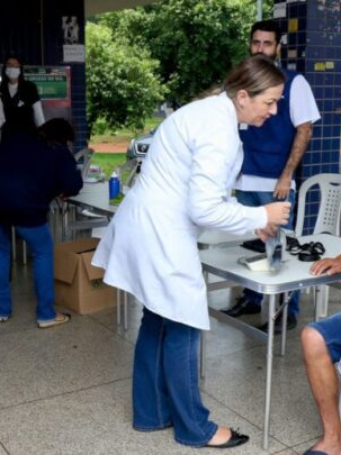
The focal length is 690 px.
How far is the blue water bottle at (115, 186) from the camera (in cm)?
461.7
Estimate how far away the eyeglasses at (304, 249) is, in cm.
307.0
